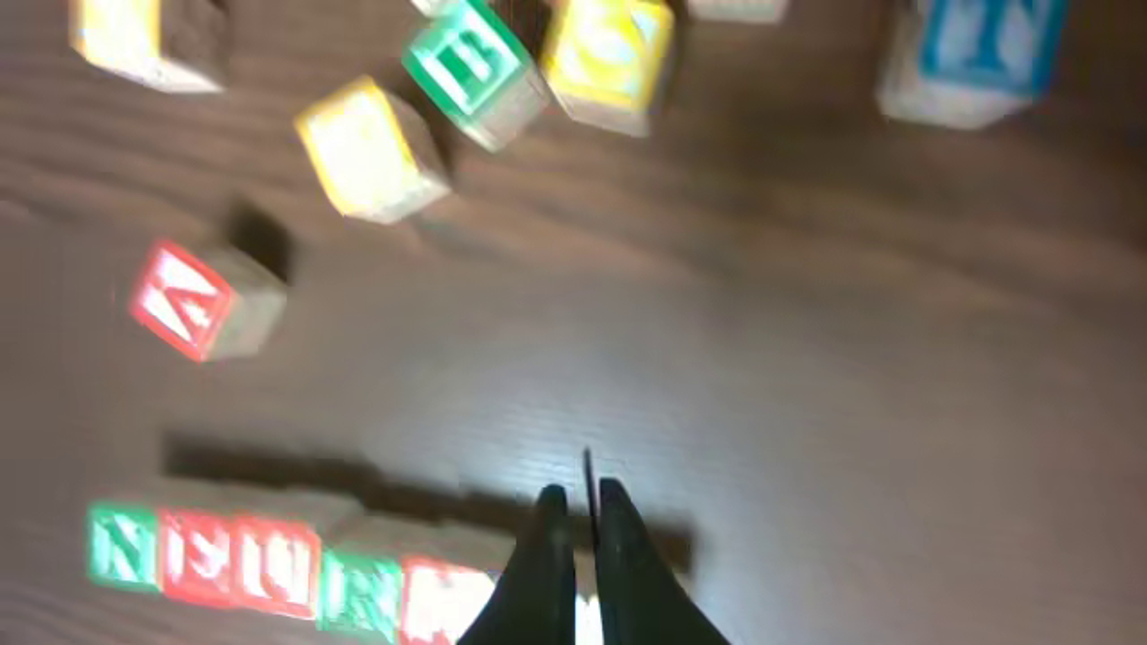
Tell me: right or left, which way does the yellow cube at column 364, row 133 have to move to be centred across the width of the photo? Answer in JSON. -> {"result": "right"}
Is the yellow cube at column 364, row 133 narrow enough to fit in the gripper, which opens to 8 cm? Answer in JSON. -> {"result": true}
